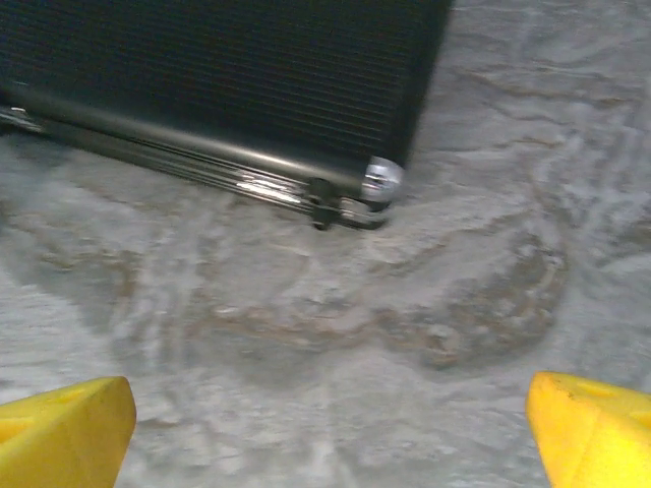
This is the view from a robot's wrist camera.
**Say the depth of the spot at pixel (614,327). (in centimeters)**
21.5

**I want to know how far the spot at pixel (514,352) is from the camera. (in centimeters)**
21.2

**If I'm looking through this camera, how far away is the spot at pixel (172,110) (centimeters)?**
19.7

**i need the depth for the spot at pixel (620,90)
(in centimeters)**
27.1

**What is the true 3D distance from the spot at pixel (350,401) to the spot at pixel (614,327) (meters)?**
0.150

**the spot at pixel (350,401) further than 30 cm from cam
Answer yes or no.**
no

